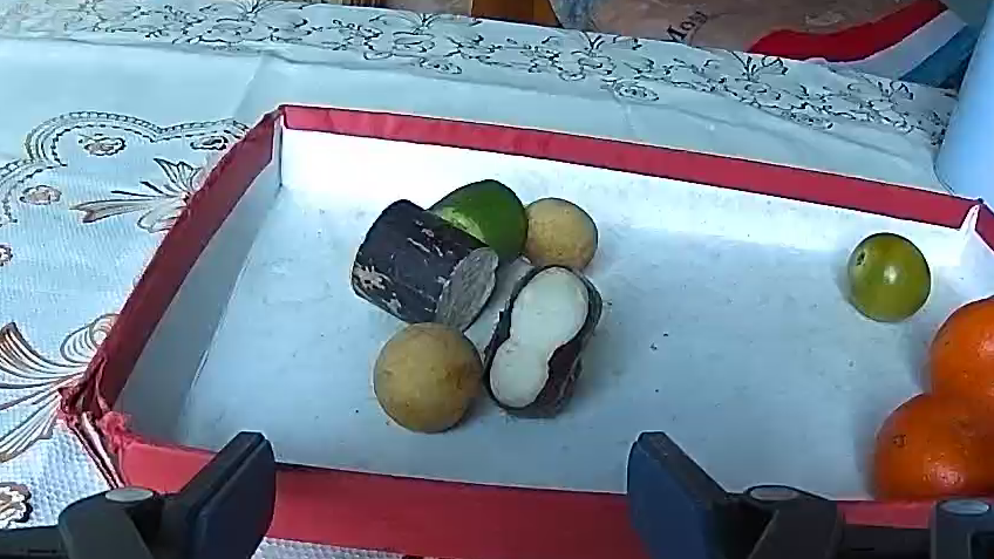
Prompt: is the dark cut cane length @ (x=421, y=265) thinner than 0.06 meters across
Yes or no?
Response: yes

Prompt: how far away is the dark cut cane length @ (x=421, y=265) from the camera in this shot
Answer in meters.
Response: 0.258 meters

